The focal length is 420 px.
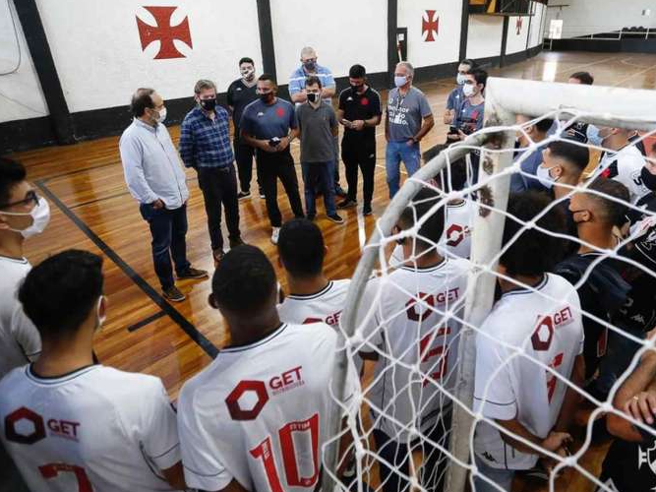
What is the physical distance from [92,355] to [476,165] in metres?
2.76

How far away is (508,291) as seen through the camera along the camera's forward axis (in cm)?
129

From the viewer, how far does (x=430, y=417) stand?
5.18 ft

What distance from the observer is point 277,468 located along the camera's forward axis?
1152 millimetres

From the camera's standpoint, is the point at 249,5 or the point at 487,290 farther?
the point at 249,5

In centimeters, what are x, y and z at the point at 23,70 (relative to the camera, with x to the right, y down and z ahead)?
(-509, -293, 699)

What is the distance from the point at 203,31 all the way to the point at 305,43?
108 inches

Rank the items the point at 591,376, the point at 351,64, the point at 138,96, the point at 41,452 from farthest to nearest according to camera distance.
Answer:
1. the point at 351,64
2. the point at 138,96
3. the point at 591,376
4. the point at 41,452

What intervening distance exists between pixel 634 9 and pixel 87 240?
26417 mm

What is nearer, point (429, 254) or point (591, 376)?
point (429, 254)

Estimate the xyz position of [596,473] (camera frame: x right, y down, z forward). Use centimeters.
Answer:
(130, 110, 199)

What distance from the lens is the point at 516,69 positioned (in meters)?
16.6

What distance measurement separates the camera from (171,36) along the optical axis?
841 centimetres

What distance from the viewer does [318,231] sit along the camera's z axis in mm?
1530

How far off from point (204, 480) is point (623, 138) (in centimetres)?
329

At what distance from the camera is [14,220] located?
157 cm

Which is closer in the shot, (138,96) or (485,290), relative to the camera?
(485,290)

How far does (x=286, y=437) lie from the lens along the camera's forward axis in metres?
1.14

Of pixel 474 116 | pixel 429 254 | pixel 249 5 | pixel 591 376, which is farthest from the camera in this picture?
pixel 249 5

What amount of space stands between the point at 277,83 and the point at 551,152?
355 inches

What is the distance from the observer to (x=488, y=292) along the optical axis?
108 centimetres

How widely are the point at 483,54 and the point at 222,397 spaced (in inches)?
740

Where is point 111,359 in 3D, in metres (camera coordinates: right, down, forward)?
(-1.44, 0.76, 2.77)
